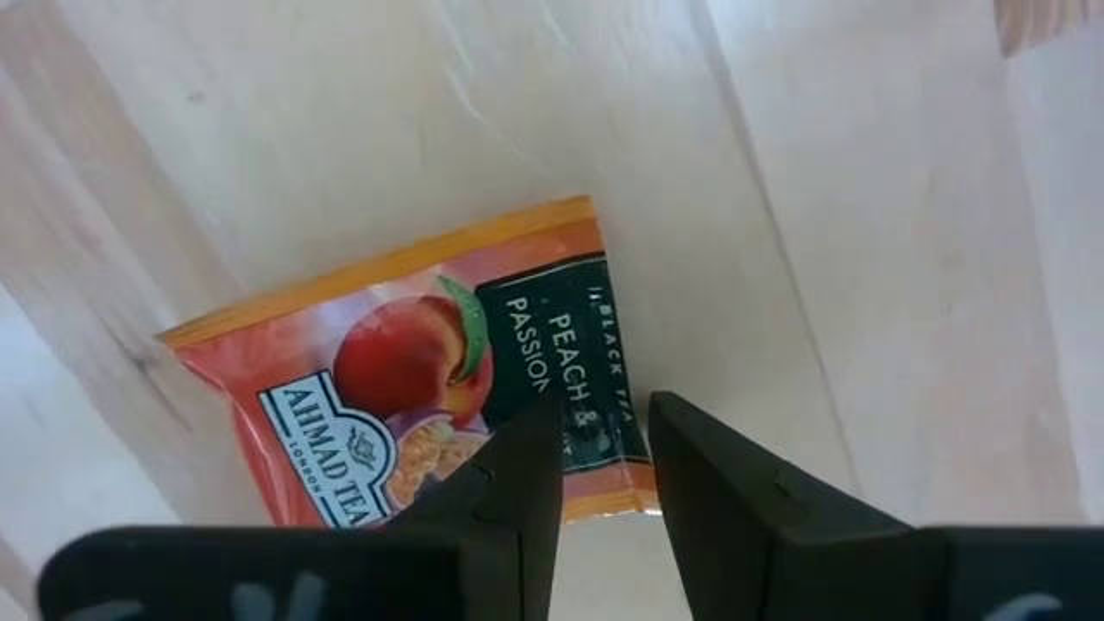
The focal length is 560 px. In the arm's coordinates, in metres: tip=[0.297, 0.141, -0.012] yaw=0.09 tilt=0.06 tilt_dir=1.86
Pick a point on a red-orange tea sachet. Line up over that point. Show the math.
Red-orange tea sachet: at (423, 388)
Spot straight below the gripper: (608, 410)
Error right in the image ≈ -0.034 m
Error up in the image ≈ 0.007 m
Image right, in the arm's axes = (cos(yaw), sin(yaw)) = (cos(0.09), sin(0.09)) = (0.996, 0.090)
Image up, in the arm's axes = (-sin(yaw), cos(yaw)) = (-0.090, 0.996)
Move = error right × image right + error up × image up = -0.034 × (0.996, 0.090) + 0.007 × (-0.090, 0.996) = (-0.034, 0.004) m
Target = tip + move = (0.297, 0.141) + (-0.034, 0.004) = (0.263, 0.145) m
Length of the move = √((-0.034)² + 0.004²) = 0.034 m
Already lined up (within 0.02 m)? 0.034 ≥ 0.02, so no
